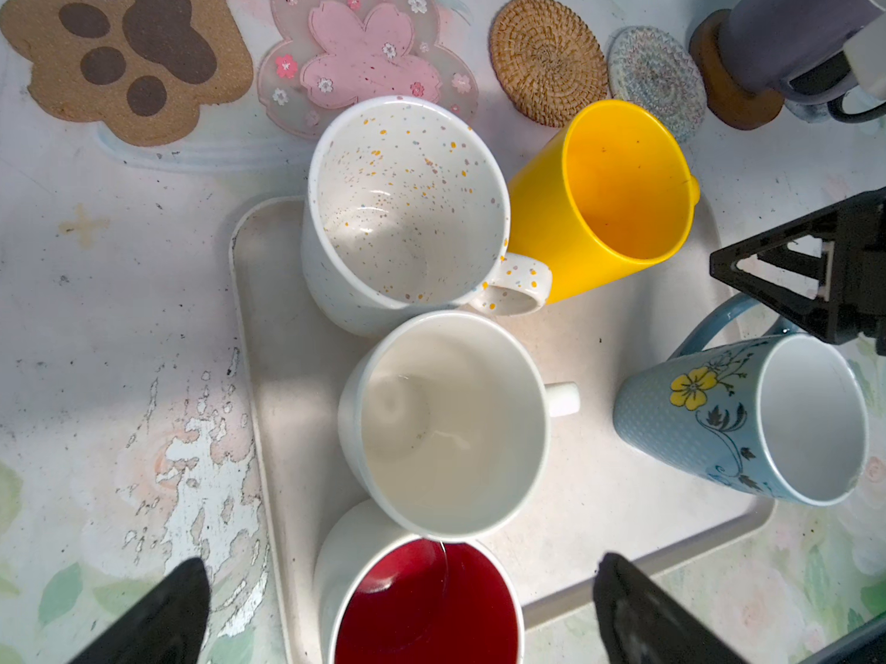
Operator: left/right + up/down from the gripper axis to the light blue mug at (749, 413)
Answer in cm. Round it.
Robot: You'd move 17 cm right and 3 cm down.
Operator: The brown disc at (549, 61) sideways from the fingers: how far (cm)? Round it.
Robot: Should be 12 cm right.
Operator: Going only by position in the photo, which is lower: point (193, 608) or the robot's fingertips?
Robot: In the photo, point (193, 608) appears lower than the robot's fingertips.
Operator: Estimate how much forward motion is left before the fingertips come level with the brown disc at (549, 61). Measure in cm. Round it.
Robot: Around 31 cm to go.
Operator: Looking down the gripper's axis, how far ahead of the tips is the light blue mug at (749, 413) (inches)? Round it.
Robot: The light blue mug at (749, 413): 4 in.
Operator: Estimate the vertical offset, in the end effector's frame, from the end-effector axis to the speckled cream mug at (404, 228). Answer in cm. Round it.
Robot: Shift 3 cm up.
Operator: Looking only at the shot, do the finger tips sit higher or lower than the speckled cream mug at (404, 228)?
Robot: In the shot, the finger tips appear lower than the speckled cream mug at (404, 228).
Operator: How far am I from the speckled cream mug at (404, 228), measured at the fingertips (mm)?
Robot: It's 194 mm.
